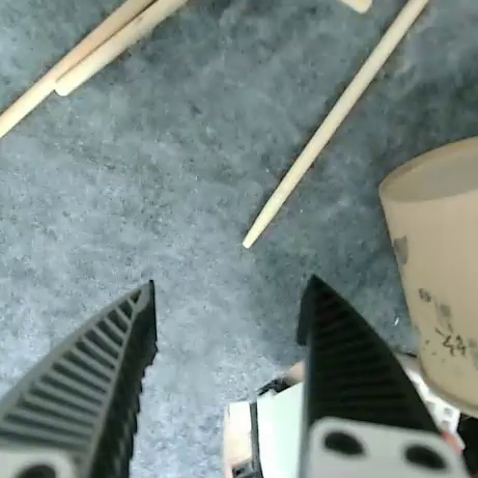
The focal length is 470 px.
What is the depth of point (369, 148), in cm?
18.4
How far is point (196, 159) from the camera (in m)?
0.18
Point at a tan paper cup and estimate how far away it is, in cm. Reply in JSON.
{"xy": [461, 204], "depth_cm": 14.3}
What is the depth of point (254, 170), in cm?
18.7
